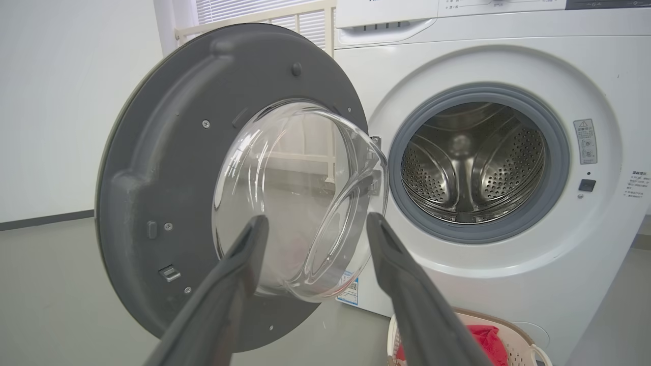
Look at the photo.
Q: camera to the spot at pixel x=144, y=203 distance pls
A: 20.1 centimeters
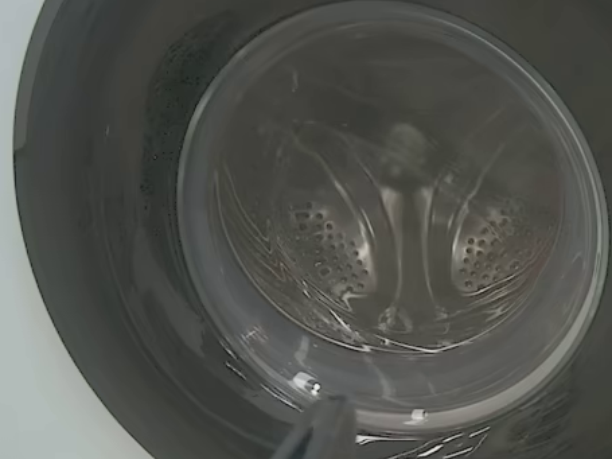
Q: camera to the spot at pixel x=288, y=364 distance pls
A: 55.1 centimeters
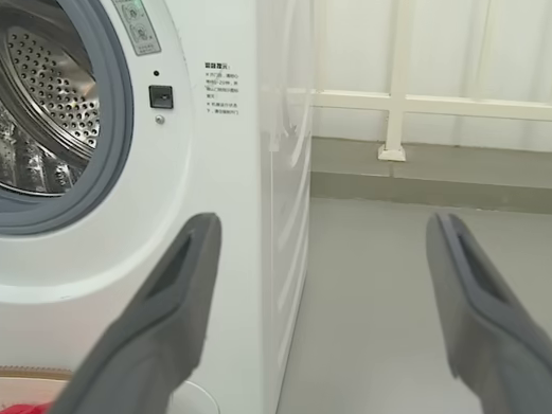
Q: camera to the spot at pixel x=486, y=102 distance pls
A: 121.2 centimeters
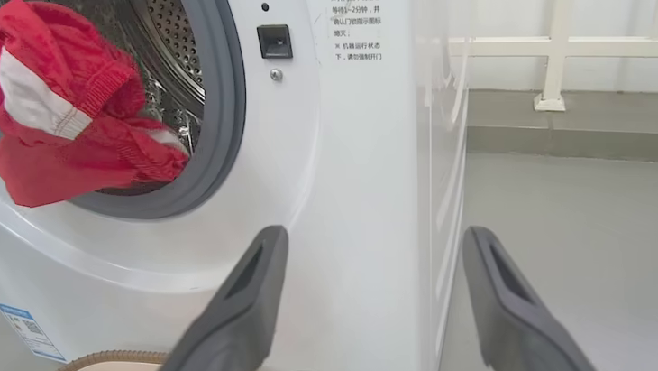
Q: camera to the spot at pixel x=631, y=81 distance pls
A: 103.2 centimeters
